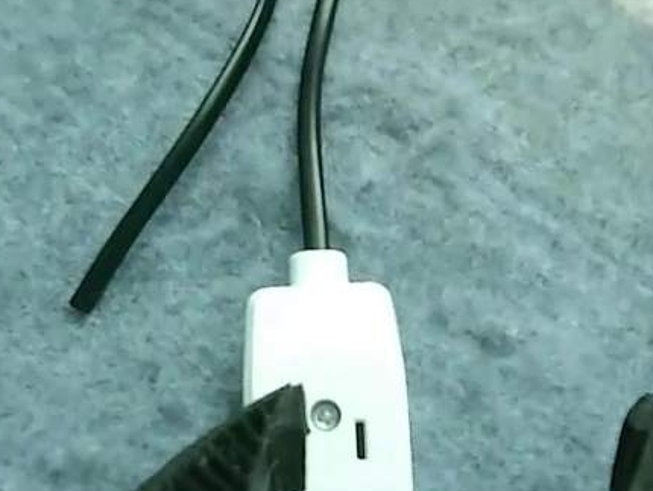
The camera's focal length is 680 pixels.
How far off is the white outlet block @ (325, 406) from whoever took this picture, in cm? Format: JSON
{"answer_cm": 13.5}
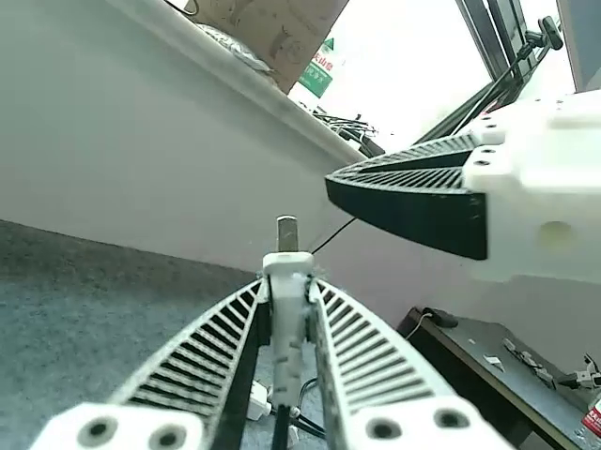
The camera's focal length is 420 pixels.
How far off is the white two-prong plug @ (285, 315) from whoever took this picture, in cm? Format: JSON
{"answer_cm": 13.4}
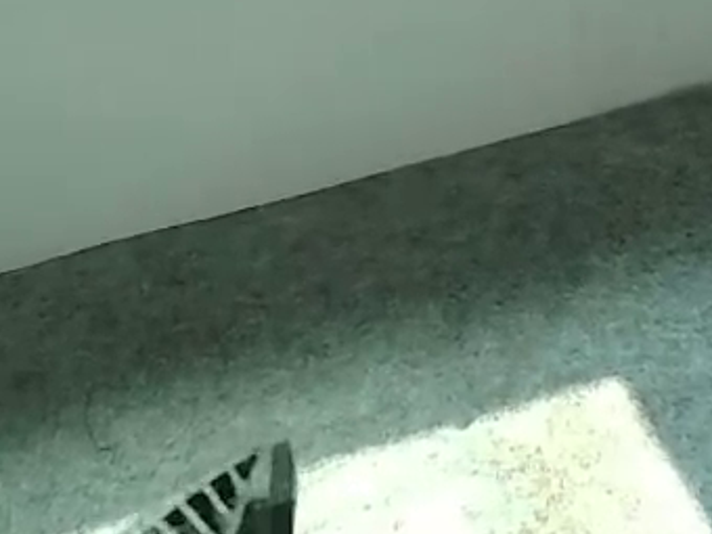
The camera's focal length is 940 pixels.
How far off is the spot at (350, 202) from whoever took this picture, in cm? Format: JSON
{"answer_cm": 46.8}
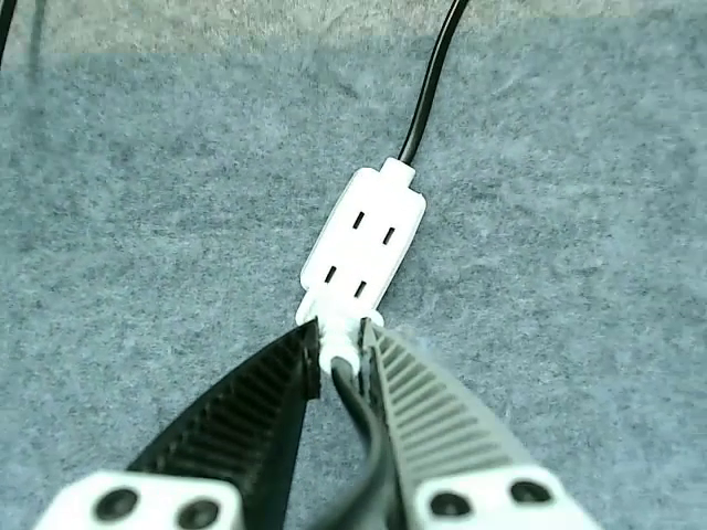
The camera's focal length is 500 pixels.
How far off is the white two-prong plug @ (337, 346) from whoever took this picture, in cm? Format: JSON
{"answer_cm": 13.5}
